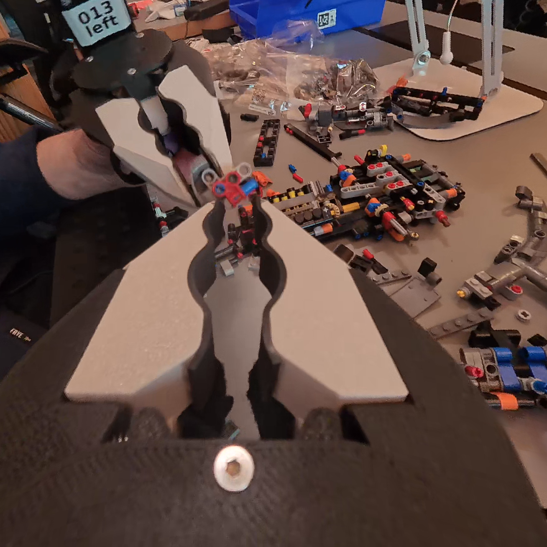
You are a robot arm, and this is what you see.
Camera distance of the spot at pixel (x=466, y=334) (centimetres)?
~25.1 cm

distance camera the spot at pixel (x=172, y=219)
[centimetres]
~33.4 cm

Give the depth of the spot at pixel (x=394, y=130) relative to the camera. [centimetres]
~41.9 cm

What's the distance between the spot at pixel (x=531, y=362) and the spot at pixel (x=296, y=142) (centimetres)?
~32.0 cm

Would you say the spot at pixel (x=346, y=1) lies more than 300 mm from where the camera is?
Yes

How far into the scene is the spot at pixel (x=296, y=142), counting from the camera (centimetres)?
~41.9 cm

